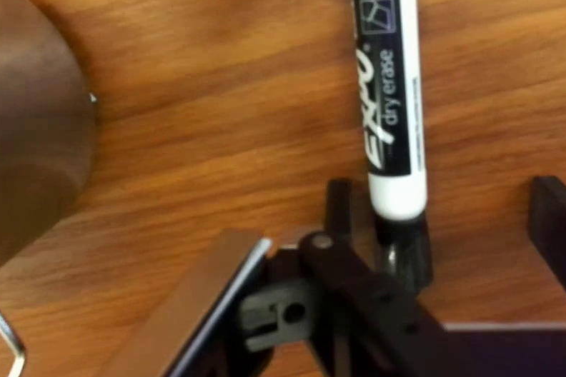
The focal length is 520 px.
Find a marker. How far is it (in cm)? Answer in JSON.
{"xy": [393, 163], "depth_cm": 15.1}
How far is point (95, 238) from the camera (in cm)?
17.4
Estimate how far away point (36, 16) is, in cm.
14.8
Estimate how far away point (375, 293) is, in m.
0.096
